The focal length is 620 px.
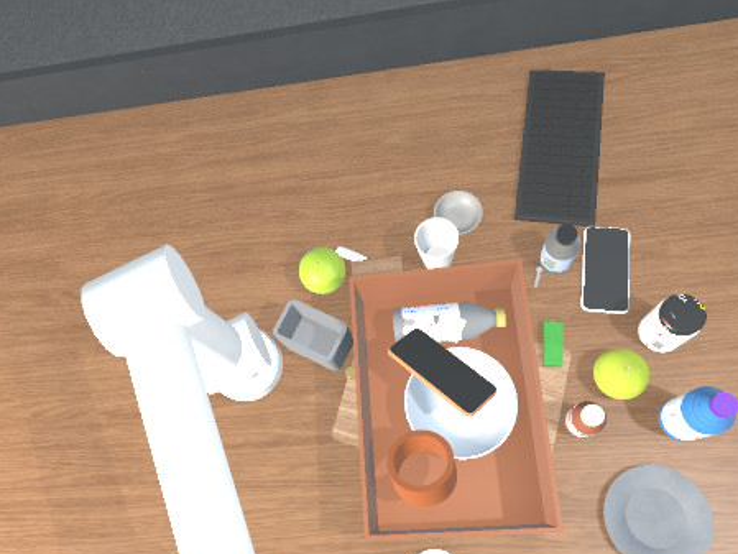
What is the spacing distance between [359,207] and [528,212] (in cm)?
29.6

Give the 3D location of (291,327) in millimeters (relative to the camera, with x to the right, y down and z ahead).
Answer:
(-132, 87, 1050)

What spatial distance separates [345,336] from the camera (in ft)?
3.24

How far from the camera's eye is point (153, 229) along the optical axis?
1179 millimetres

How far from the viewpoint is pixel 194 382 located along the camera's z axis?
661mm

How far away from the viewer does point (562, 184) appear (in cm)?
108.5

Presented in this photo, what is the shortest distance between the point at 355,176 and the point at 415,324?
0.33 metres

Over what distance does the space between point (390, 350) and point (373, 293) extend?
12.8cm

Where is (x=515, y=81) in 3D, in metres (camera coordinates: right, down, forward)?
(0.272, -0.365, 1.184)

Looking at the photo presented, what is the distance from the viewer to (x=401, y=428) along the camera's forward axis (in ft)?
3.27

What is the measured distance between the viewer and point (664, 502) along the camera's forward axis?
915mm

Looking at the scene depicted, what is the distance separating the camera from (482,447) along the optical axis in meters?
0.94

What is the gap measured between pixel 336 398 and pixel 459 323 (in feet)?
0.80

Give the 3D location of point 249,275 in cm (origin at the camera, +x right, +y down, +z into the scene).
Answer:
(-21.8, -0.3, 112.2)

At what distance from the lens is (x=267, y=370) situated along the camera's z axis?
1022mm

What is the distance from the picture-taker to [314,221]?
1.14m

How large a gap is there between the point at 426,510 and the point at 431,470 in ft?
0.19
